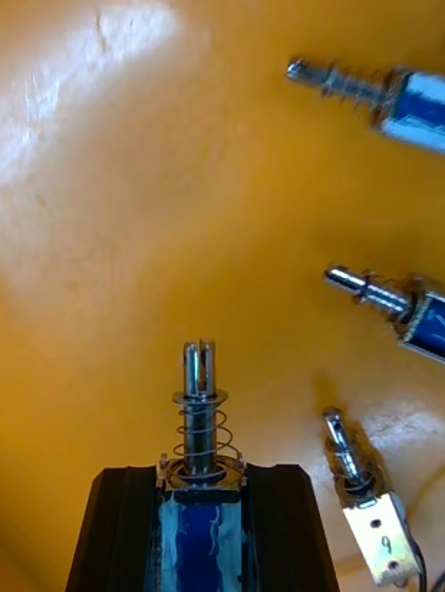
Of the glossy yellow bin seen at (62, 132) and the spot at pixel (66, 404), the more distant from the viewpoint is the spot at pixel (66, 404).
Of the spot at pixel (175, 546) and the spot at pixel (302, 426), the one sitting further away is the spot at pixel (302, 426).
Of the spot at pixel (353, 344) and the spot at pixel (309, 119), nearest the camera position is the spot at pixel (309, 119).
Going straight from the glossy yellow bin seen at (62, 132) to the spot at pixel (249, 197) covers 50 mm.
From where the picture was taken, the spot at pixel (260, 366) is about 159 mm away.
